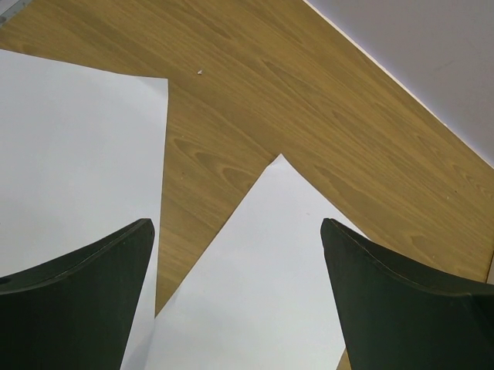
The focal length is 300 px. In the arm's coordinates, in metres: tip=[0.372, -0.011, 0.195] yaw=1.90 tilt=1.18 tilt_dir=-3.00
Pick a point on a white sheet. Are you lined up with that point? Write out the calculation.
White sheet: at (252, 307)
Where the gripper would land if it went straight down: (170, 249)
Gap right in the image ≈ 0.092 m
Gap up in the image ≈ -0.060 m
Image right, in the arm's axes = (cos(yaw), sin(yaw)) = (cos(1.90), sin(1.90)) = (-0.323, 0.946)
Image up, in the arm's axes = (-sin(yaw), cos(yaw)) = (-0.946, -0.323)
Move = gap right × image right + gap up × image up = 0.092 × (-0.323, 0.946) + (-0.060) × (-0.946, -0.323) = (0.027, 0.106) m
Target = tip + move = (0.372, -0.011) + (0.027, 0.106) = (0.399, 0.095) m
Distance to move = √(0.027² + 0.106²) = 0.109 m
Lined up (within 0.02 m)? 0.109 ≥ 0.02, so no
